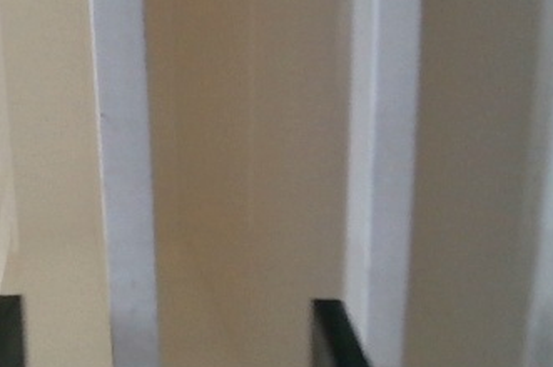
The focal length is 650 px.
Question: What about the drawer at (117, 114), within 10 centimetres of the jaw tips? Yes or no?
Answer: Yes.

